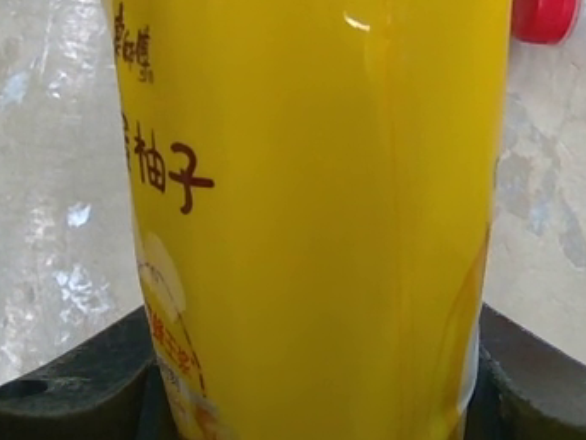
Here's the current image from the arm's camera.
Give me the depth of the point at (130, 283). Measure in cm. 28.0 cm.
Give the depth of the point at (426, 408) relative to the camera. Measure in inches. I'd say 3.1 in.
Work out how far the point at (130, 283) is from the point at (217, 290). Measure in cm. Roughly 22.2 cm.
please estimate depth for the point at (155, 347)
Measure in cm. Roughly 8.1 cm.
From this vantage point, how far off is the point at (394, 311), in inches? About 2.7 in.
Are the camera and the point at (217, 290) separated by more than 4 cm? Yep.
